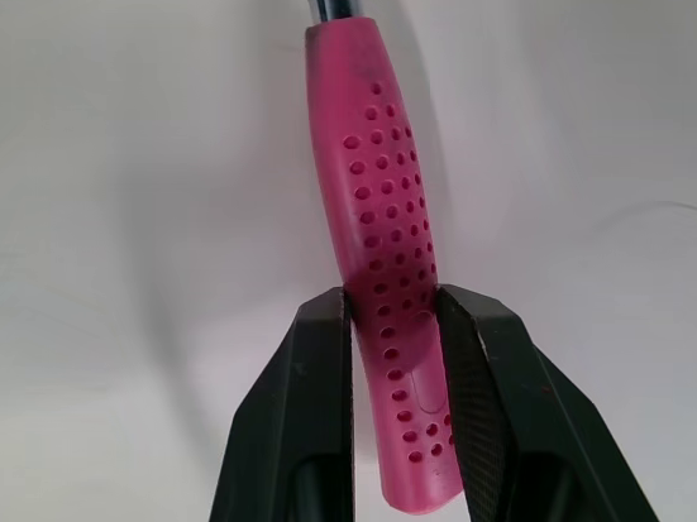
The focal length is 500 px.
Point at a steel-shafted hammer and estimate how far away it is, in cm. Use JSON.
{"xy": [376, 175], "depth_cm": 9.2}
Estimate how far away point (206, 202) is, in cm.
9.9
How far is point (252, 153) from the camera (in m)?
0.098
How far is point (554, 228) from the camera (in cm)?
10.8
